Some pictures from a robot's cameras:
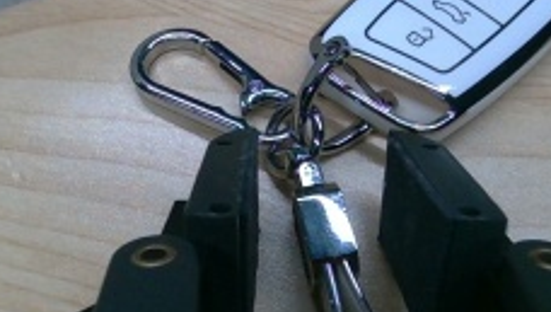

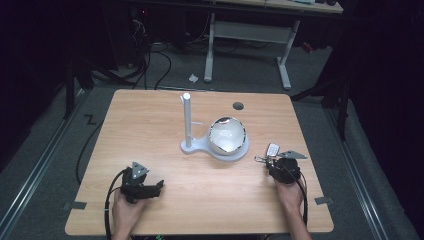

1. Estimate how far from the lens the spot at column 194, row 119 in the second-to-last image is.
Roughly 0.122 meters.
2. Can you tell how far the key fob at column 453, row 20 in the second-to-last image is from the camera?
Roughly 0.115 meters.
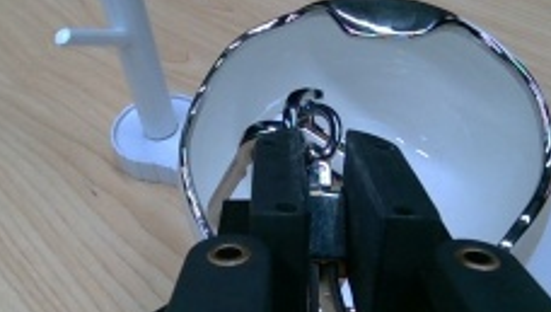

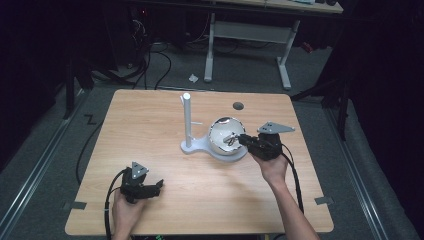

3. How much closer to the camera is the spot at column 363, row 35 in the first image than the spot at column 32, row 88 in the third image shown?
0.251 meters.
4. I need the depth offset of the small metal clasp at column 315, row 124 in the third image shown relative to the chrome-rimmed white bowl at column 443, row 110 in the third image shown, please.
Roughly -0.090 meters.
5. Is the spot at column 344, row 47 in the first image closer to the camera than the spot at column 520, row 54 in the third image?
Yes.
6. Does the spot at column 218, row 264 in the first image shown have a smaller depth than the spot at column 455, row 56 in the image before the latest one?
Yes.
